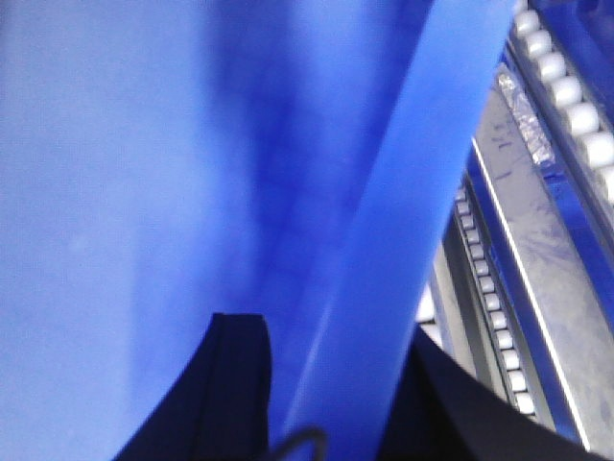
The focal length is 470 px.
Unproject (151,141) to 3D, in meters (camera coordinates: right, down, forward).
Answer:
(-0.088, -0.041, 0.269)

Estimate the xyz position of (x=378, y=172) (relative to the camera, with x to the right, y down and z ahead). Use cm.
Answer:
(1.5, -0.9, 9.6)

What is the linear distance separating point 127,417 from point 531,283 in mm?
239

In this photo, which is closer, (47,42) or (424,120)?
(424,120)

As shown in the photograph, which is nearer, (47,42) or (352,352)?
(352,352)

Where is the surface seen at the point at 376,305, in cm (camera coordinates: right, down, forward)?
(1.3, 1.7, 8.8)

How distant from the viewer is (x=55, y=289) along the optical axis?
0.834 feet

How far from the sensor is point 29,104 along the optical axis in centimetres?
27.9

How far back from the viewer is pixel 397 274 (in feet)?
0.295

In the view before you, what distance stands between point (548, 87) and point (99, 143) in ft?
1.213

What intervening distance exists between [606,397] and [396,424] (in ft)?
0.779

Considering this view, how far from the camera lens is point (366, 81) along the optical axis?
0.862 feet

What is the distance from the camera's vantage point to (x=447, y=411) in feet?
0.244

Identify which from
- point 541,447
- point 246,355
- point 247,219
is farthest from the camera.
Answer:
point 247,219

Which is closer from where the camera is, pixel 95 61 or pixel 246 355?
pixel 246 355

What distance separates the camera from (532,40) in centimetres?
46.9

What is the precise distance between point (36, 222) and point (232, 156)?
0.371 feet

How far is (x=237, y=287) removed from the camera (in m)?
0.241

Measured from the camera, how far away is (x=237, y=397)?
3.13 inches

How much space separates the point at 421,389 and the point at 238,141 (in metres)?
0.199

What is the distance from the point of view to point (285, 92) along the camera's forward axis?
268 mm

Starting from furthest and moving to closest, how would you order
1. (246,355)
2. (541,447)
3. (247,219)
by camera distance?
(247,219) → (246,355) → (541,447)

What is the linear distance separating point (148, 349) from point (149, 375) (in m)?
0.013
